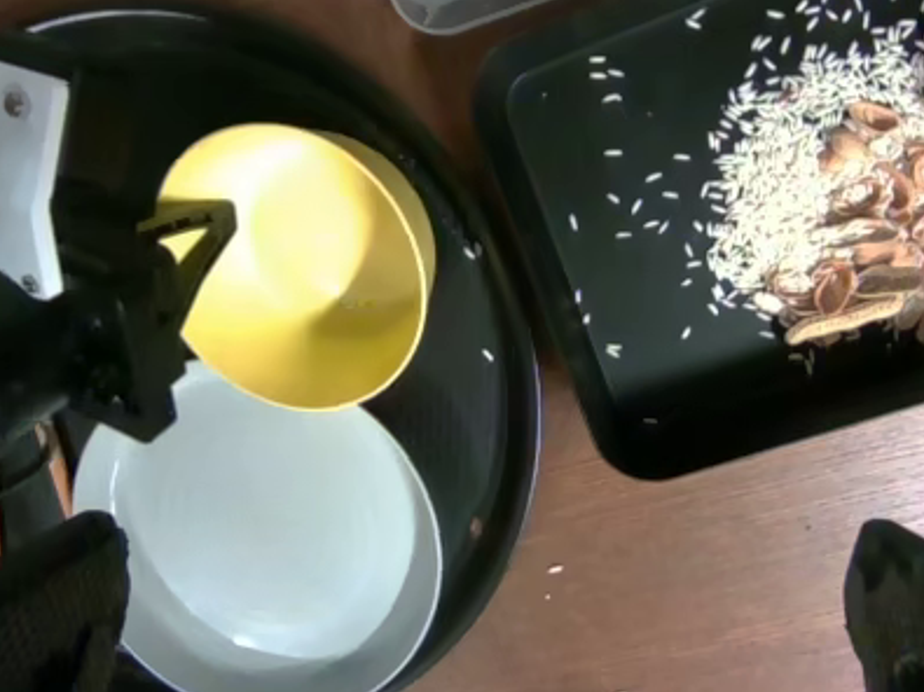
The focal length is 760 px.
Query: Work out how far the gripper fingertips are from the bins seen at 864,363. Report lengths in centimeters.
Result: 28.1
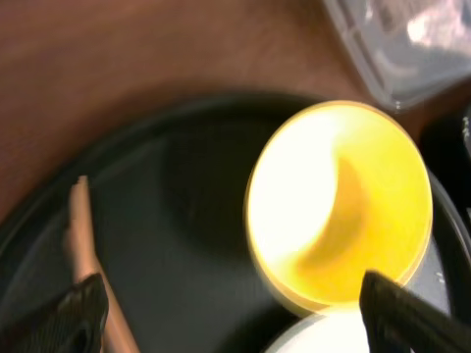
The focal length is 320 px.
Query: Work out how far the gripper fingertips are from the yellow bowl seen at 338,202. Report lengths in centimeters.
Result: 15.8
